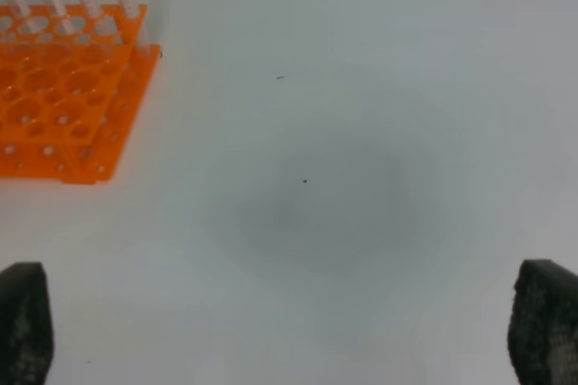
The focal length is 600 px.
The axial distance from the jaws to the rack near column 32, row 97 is 36.7 cm.
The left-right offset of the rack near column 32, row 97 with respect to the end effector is 18.5 cm left.
